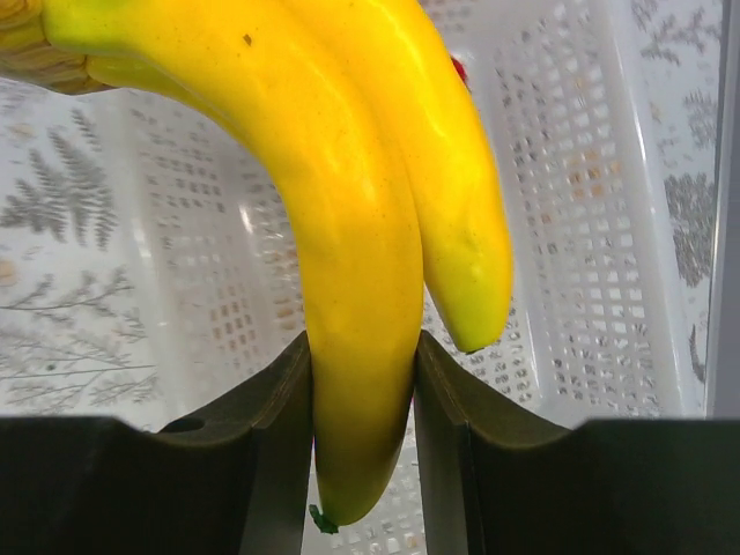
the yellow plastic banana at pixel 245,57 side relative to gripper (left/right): Left.
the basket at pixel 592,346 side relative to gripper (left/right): Right.
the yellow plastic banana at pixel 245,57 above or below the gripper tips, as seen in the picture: Above.
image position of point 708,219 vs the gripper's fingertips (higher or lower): Higher.
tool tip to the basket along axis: 3.2 in.
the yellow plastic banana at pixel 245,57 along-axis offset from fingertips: 0.7 in.
